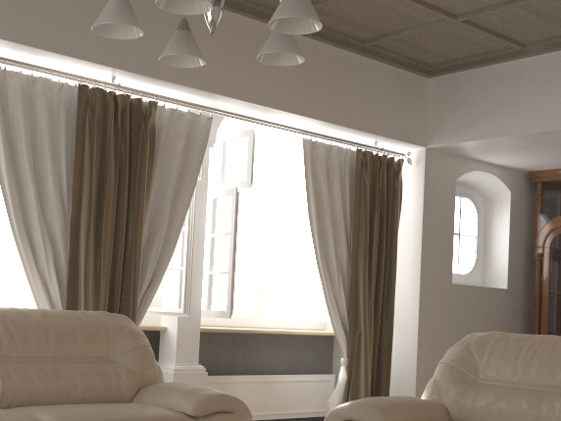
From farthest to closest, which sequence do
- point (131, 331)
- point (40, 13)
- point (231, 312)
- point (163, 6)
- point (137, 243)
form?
point (231, 312) → point (137, 243) → point (40, 13) → point (131, 331) → point (163, 6)

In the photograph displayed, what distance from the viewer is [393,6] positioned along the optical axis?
564cm

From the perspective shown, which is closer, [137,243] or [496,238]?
[137,243]

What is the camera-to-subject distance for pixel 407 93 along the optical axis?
689cm

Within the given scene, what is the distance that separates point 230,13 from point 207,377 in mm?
2456

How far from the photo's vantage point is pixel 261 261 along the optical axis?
23.3 ft

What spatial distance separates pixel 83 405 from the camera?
377 cm

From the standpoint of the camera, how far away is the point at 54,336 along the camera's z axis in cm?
407

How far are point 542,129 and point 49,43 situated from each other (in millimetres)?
3461

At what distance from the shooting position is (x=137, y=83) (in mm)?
5396

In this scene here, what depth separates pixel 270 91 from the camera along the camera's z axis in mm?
5892

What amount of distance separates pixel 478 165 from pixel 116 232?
11.7ft

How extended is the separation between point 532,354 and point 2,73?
10.3ft

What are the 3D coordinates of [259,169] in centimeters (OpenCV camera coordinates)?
(-18, -33, 716)

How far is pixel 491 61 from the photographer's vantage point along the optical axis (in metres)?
6.59

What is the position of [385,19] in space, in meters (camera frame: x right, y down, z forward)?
(0.69, -1.25, 5.88)

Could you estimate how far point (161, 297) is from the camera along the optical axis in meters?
6.28

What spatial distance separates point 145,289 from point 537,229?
3.98 m

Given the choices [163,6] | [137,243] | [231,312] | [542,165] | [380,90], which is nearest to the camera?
[163,6]

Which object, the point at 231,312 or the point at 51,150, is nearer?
the point at 51,150

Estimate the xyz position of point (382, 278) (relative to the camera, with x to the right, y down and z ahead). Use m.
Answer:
(0.78, 0.52, 6.74)

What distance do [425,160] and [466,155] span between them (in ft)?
1.54

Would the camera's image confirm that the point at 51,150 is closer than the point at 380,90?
Yes
